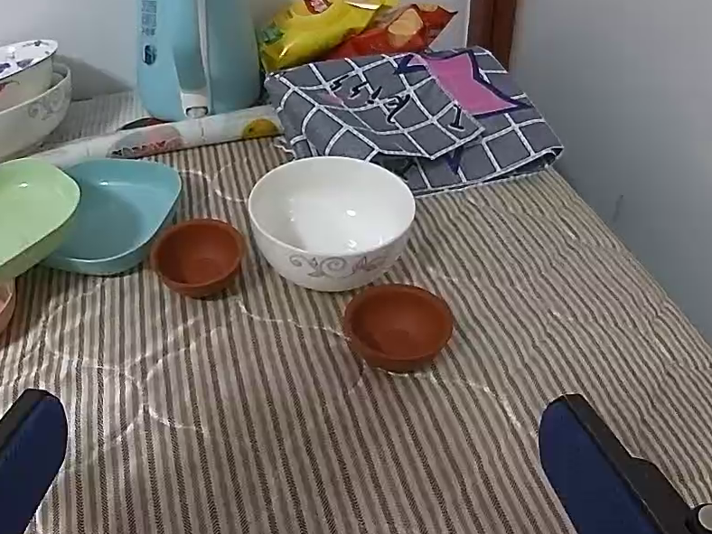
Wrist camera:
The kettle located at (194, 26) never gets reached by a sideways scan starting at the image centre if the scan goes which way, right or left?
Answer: Right
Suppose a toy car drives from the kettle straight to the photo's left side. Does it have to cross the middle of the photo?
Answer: No
